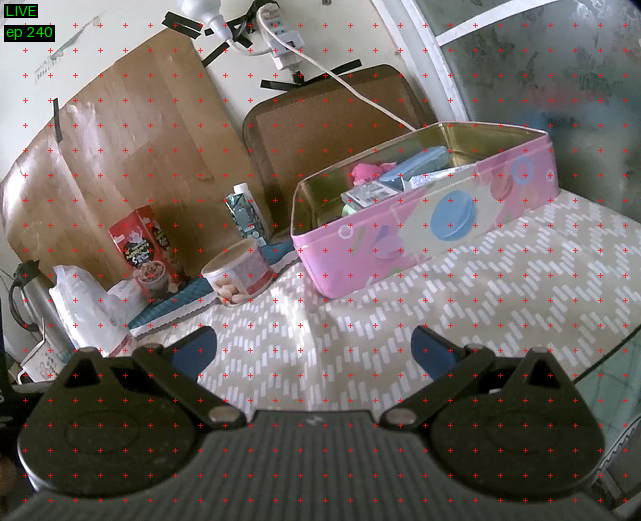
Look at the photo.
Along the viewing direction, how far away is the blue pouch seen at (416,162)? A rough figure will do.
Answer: 43 cm
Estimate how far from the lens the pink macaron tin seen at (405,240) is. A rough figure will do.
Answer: 26 cm
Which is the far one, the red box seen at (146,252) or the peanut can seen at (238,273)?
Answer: the red box
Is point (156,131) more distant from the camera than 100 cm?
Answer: no
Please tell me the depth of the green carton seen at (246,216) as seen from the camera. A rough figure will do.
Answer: 57 cm
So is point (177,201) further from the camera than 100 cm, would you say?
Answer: no
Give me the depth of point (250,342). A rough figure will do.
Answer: 28 cm
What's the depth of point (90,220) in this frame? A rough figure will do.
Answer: 59 cm
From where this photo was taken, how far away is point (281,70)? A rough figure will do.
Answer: 54 cm
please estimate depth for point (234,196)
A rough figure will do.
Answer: 55 cm
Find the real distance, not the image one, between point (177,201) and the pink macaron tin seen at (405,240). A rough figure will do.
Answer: 53 cm
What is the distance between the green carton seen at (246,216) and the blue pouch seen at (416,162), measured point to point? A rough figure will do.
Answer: 33 cm
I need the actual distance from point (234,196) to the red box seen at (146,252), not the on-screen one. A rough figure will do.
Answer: 21 cm
